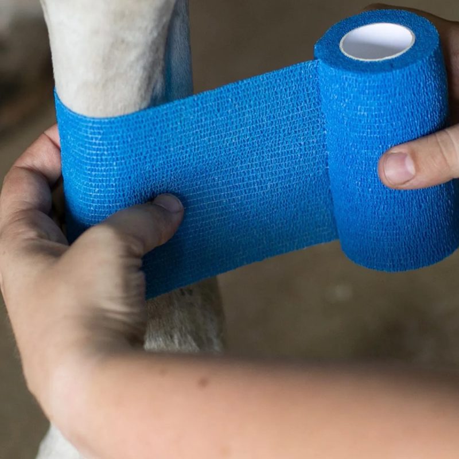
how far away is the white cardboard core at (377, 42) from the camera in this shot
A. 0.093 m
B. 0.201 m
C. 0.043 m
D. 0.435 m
D

